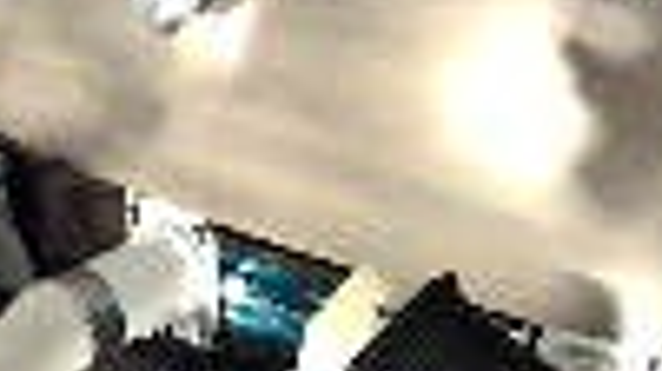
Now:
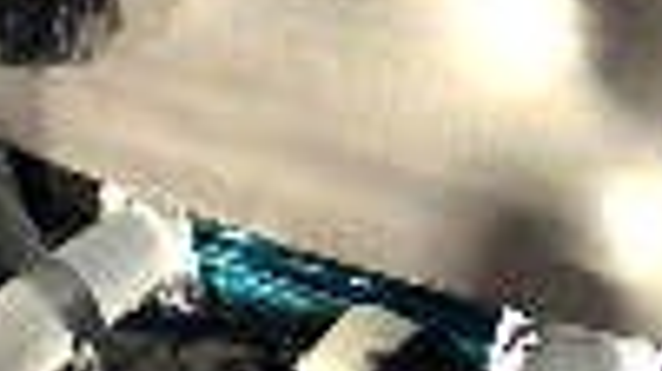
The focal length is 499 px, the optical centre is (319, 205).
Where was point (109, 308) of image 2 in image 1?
[131, 322]
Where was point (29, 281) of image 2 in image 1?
[58, 286]
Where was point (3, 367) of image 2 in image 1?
[23, 368]
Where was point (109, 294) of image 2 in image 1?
[133, 309]
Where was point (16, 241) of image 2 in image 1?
[16, 274]
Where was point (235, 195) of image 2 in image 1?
[274, 217]
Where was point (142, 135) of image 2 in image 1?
[192, 159]
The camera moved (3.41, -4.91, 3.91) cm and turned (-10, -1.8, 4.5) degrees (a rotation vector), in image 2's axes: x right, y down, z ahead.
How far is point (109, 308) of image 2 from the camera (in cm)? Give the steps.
Match in image 1: (131, 322)
Lens distortion: too large to triangulate
Estimated depth ≈ 46.5 cm
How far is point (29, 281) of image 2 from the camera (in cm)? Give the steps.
Match in image 1: (58, 286)
Lens distortion: too large to triangulate
Estimated depth ≈ 42.3 cm
